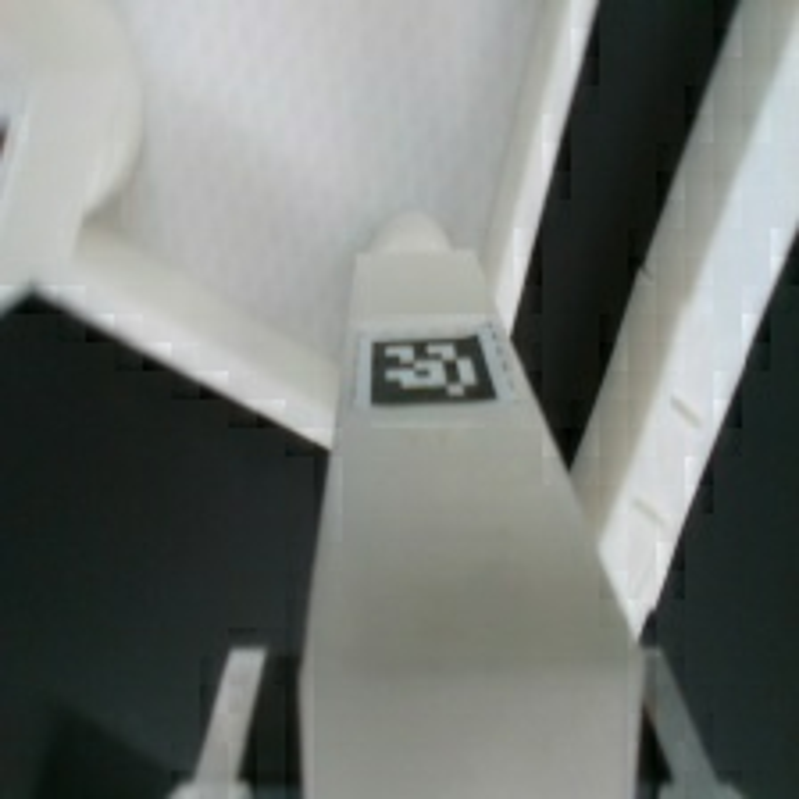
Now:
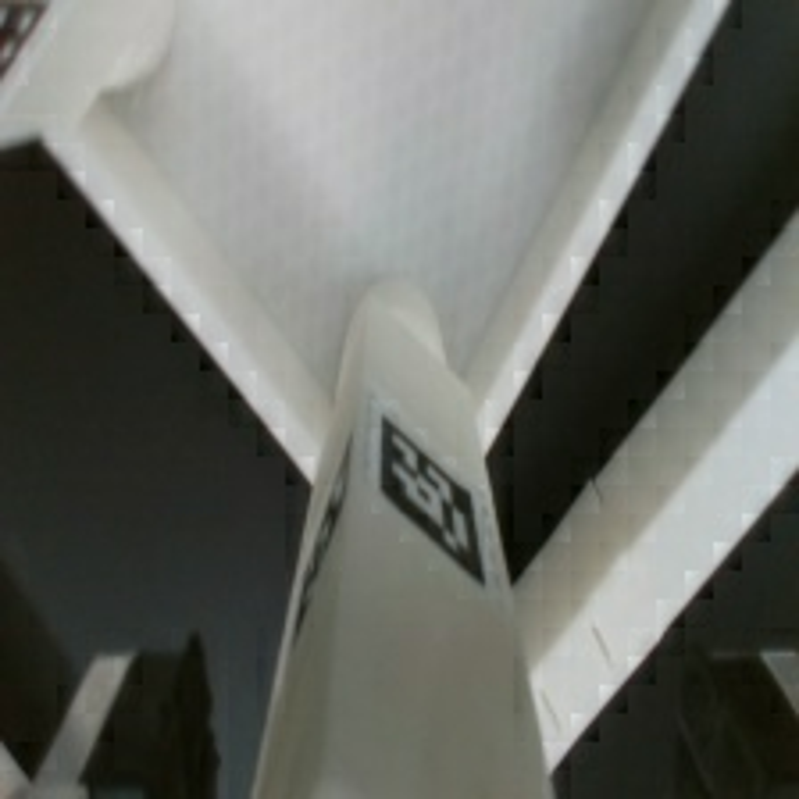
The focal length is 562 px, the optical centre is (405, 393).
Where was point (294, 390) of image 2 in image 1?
[325, 384]
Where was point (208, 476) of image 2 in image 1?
[269, 527]
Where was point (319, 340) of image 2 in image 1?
[339, 323]
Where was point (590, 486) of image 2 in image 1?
[641, 273]
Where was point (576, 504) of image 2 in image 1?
[628, 300]
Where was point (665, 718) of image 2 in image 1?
[773, 453]
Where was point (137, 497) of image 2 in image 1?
[210, 593]
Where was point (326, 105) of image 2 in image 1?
[292, 92]
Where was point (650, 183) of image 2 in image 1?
out of view
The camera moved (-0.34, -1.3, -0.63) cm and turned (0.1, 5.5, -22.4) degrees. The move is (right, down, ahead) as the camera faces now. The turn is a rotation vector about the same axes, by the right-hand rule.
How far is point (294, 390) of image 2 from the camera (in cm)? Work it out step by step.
In image 1: (325, 384)
Lens distortion: small
Corrected for the turn = (325, 384) rotated by (-0.1, -5.5, 22.4) degrees = (280, 344)
Disparity in y = 344 - 390 = -46 px
Pixels from centre = 344 - 393 = -49 px
Depth = (focal length * move down - pixels from centre * move ahead) / disparity = (562 * (-1.3) - (-49) * (-0.63)) / (-46) = (-730.6 - 30.87) / (-46) = -761.47 / (-46) = 16.6 cm
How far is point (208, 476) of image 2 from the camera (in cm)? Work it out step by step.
In image 1: (269, 527)
Lens distortion: small, but non-square pixels can throw off triangulation
Depth ~ 19.4 cm
